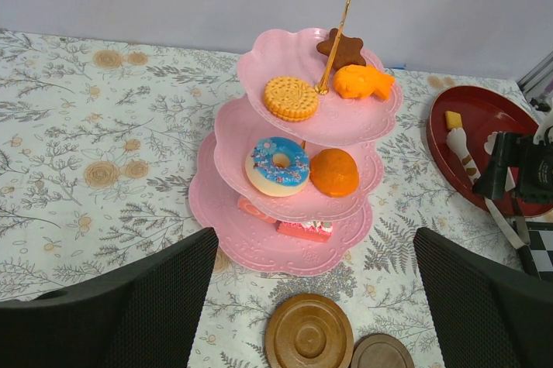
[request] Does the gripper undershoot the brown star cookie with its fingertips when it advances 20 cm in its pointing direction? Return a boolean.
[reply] True
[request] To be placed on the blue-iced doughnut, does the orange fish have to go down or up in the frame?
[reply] down
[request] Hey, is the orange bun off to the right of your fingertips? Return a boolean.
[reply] True
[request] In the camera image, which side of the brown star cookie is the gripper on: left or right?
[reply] left
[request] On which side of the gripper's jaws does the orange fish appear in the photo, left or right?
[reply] right
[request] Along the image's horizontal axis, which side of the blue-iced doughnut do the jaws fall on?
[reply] right
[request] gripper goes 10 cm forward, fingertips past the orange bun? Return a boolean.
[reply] False
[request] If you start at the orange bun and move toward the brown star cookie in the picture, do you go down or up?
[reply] up
